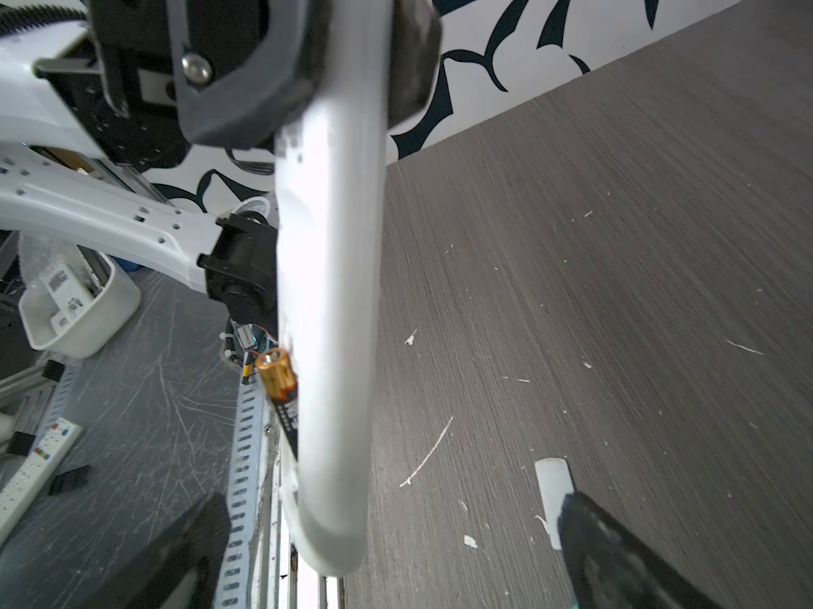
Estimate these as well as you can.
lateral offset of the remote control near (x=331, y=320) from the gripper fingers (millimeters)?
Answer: Left: 15 millimeters
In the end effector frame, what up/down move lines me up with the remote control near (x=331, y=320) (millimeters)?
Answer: Up: 47 millimeters
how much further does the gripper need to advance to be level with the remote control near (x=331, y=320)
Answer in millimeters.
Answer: Approximately 14 millimeters
